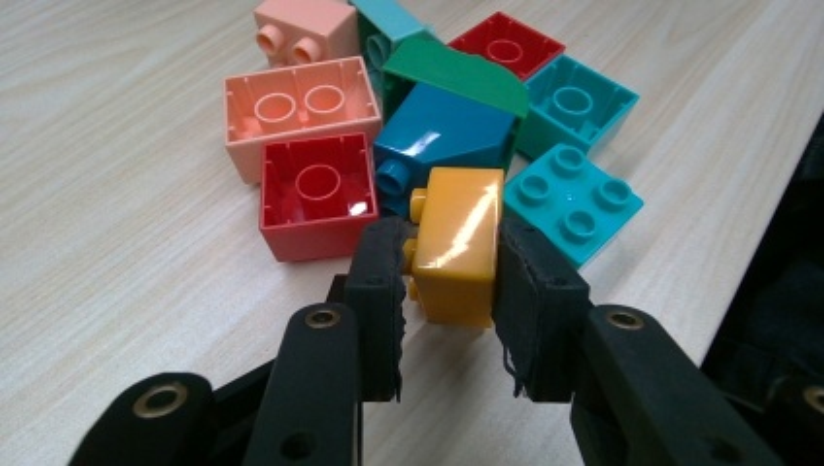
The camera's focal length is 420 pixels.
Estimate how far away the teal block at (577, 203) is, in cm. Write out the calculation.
Physical size ≈ 3.1 cm
Endpoints: (531, 163), (613, 235)
Size in the image = √((613 - 531)² + (235 - 163)²) = 109 px
Distance = focal length · physical size / size in the image = 420 · 3.1 / 109 = 11.9 cm
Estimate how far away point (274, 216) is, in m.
0.11
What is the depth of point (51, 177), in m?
0.15
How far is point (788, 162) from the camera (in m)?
0.16
